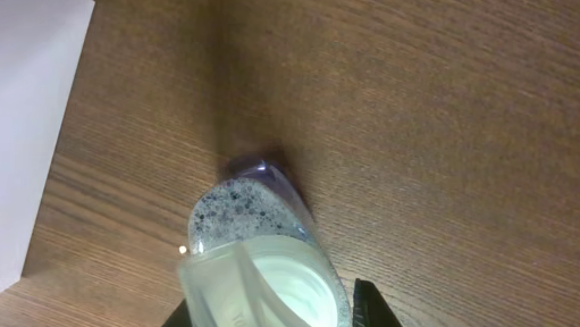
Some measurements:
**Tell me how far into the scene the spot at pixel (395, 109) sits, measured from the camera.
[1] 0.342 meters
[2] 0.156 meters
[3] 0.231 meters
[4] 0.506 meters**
3

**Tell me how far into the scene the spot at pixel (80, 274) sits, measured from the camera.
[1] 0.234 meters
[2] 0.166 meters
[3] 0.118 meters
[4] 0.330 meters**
1

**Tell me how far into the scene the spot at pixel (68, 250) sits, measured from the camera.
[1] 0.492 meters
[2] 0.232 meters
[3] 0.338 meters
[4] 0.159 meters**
2

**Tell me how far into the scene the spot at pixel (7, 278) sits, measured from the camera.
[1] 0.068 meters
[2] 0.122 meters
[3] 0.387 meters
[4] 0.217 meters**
4

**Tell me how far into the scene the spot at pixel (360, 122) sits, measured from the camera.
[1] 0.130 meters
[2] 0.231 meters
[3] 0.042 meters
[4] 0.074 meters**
2

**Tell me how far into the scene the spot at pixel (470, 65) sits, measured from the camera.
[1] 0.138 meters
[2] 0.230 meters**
2

